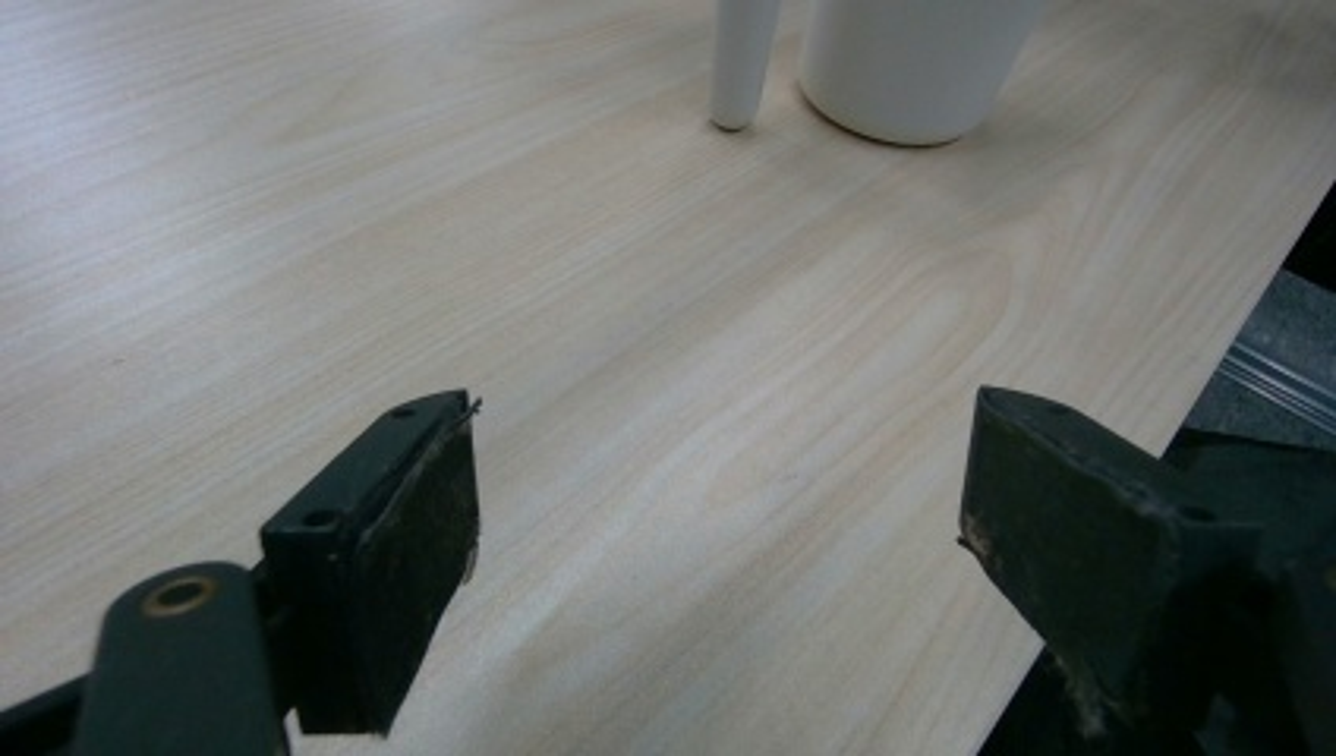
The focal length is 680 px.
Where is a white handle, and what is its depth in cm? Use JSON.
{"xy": [735, 83], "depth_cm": 22.0}
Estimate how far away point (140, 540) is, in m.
0.128
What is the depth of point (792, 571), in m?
0.137
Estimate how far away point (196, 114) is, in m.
0.213
